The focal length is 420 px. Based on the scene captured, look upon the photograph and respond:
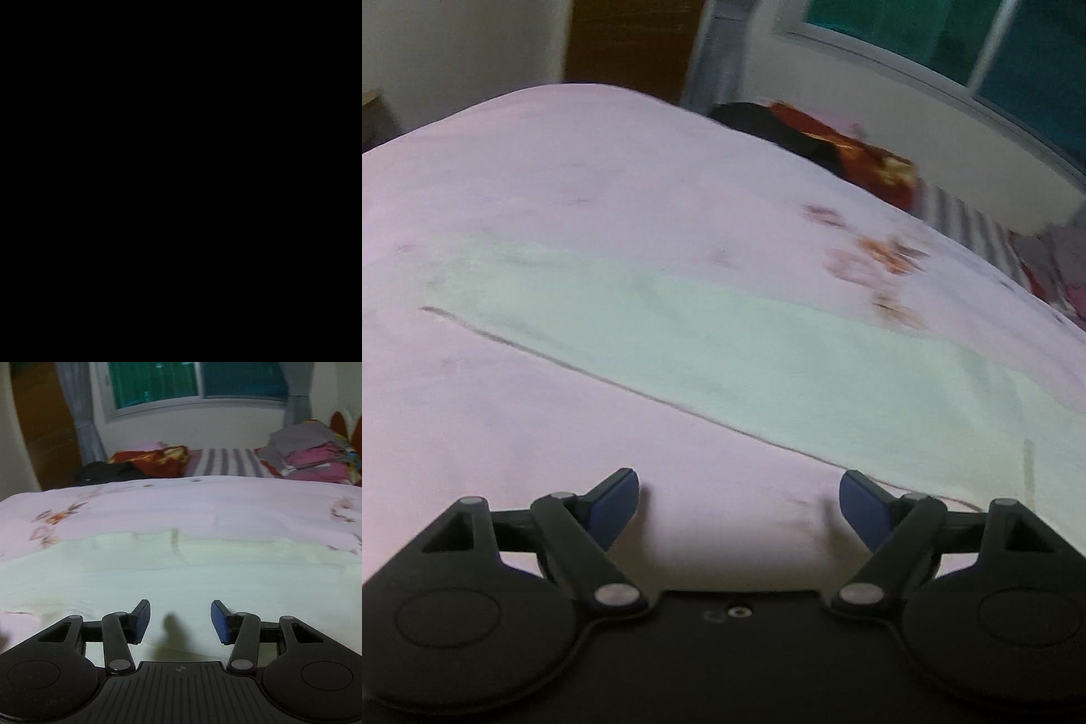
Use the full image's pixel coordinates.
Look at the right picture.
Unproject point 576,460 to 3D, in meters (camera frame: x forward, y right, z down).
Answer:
(0.161, -0.061, 0.040)

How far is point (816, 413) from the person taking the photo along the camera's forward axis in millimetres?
205

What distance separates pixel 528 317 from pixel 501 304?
0.021 metres

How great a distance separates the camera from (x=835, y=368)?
0.229m

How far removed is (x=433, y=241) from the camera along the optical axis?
0.220m

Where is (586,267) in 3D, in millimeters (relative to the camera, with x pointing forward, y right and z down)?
(233, -82, -56)

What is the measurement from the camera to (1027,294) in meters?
0.381

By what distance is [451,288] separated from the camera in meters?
0.200

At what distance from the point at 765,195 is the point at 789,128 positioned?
0.758 metres

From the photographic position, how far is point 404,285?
193 millimetres

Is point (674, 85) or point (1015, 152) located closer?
point (1015, 152)

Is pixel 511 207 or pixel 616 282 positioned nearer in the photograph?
pixel 616 282

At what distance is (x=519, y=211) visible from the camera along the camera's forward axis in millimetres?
256

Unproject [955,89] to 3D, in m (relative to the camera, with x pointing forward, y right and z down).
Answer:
(1.215, 0.927, -1.124)

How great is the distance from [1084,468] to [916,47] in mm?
1736

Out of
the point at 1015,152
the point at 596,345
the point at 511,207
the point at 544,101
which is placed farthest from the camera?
the point at 1015,152

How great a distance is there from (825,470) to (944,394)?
113mm

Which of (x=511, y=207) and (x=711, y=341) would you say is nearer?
(x=711, y=341)

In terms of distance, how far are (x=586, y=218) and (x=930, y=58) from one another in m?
1.731

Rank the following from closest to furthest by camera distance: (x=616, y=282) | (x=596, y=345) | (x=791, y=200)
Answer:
(x=596, y=345) → (x=616, y=282) → (x=791, y=200)

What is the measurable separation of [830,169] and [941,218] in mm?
524

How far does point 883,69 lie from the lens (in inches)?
50.53

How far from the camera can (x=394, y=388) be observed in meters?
0.155
